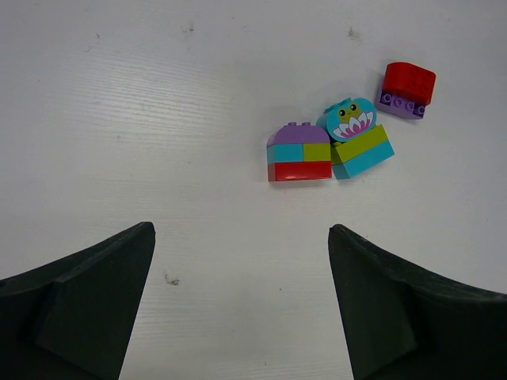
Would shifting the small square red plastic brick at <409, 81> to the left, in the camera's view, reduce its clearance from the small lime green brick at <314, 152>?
Yes.
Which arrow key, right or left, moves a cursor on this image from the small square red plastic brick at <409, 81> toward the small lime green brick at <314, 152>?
Left.
